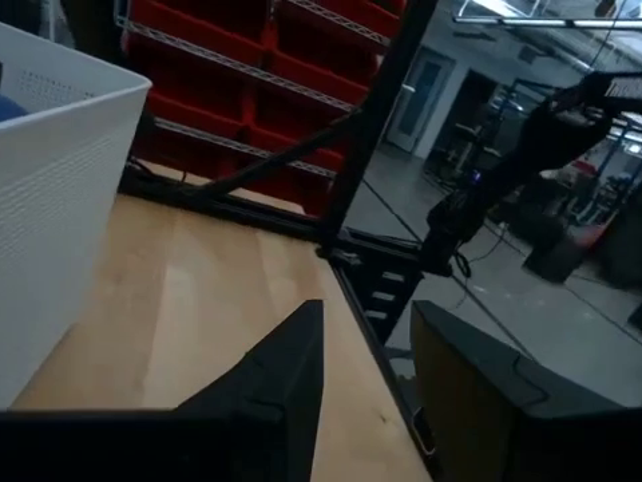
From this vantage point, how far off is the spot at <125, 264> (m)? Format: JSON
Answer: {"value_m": 0.49}
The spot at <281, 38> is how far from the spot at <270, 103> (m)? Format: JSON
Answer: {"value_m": 0.30}
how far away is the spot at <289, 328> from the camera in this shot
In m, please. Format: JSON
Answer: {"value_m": 0.09}
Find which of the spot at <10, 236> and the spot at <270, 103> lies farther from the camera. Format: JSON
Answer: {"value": "spot at <270, 103>"}
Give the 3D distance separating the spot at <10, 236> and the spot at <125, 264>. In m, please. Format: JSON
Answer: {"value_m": 0.31}
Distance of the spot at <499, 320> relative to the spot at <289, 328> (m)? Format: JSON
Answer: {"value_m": 3.19}
